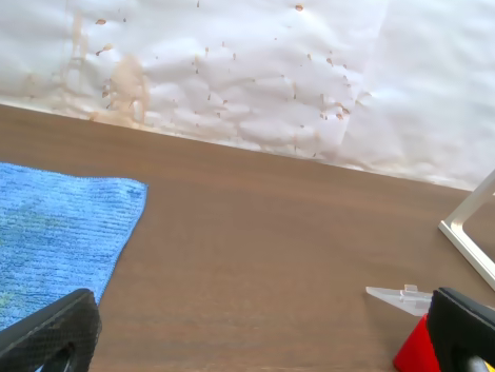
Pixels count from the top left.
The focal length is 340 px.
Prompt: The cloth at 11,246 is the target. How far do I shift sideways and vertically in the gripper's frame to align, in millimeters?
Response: 231 mm to the left and 112 mm down.

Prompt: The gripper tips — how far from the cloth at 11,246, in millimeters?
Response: 304 mm.

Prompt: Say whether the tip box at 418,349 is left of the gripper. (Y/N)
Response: N.

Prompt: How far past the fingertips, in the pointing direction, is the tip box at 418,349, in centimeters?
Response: 12.9 cm.

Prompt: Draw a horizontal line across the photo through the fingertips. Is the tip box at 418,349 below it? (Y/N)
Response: Y.

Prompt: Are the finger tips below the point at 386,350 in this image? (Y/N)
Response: N.

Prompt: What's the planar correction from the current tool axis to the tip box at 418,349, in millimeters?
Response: 128 mm to the right and 175 mm down.

